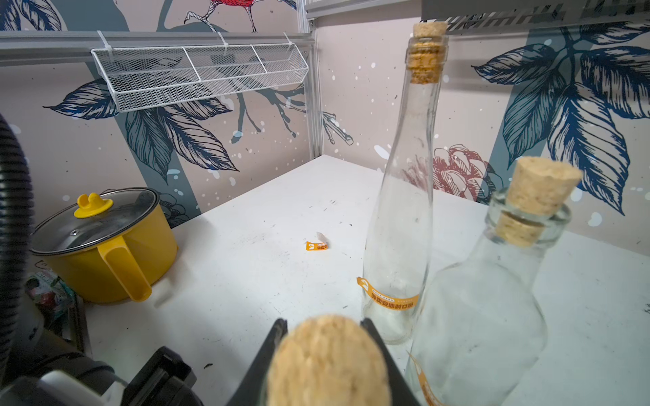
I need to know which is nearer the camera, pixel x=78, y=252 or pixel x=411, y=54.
Pretty sure it's pixel x=411, y=54.
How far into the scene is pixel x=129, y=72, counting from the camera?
It's about 433mm away.
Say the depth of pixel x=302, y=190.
I'd estimate 655mm.
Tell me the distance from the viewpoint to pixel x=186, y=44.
Maybe 473mm.
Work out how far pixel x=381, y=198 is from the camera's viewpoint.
It's roughly 230mm from the lens.
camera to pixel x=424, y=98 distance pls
Estimated at 176mm.
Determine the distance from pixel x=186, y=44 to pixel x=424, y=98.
They're about 521mm apart.
